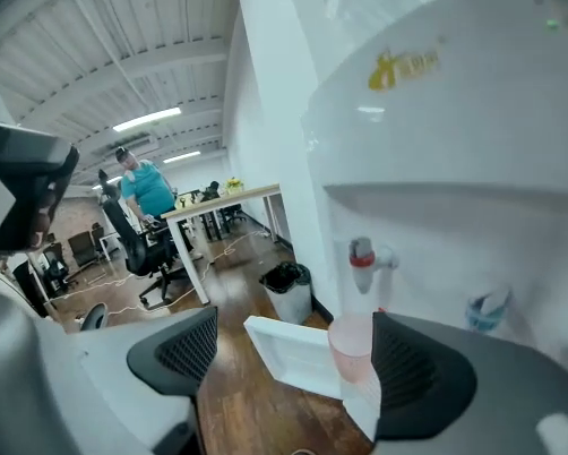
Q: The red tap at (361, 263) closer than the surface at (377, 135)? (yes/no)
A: no
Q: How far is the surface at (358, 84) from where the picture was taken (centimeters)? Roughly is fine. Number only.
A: 10
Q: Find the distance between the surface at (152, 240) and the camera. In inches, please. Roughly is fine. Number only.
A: 58
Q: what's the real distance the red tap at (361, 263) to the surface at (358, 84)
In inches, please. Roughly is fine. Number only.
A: 6
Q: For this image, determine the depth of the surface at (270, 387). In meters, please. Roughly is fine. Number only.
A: 0.57
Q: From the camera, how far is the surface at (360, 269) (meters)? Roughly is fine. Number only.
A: 0.16
